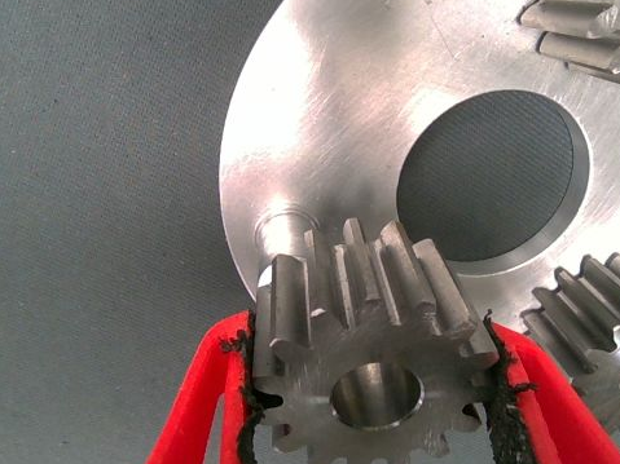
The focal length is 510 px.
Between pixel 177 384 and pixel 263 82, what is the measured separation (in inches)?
3.99

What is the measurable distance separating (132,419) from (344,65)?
0.429 ft

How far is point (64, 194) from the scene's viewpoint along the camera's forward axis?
0.426 ft

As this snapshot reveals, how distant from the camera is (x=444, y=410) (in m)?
0.09

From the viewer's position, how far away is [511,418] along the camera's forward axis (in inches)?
3.04

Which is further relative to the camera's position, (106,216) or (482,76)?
(106,216)

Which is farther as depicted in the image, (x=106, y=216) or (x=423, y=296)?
(x=106, y=216)

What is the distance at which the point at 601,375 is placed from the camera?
0.12m

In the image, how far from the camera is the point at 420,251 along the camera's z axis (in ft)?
0.32

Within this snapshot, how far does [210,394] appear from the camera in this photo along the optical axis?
0.259 feet

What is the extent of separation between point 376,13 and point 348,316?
0.06m

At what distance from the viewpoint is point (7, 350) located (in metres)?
0.15

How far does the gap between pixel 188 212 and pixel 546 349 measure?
0.10 meters

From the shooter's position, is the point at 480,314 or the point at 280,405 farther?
the point at 480,314

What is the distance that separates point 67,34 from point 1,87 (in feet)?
0.07

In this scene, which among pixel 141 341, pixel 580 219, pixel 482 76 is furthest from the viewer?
pixel 141 341

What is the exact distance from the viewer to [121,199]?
13.2 cm

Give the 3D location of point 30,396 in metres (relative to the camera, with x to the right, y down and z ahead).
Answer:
(-0.087, 0.051, 0.159)

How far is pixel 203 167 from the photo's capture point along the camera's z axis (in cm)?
13.0

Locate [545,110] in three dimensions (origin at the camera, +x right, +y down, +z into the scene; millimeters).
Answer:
(58, -30, 122)

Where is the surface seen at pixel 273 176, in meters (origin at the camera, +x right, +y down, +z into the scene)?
(-0.008, -0.013, 0.118)

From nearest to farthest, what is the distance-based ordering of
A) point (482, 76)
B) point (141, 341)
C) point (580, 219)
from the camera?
1. point (482, 76)
2. point (580, 219)
3. point (141, 341)
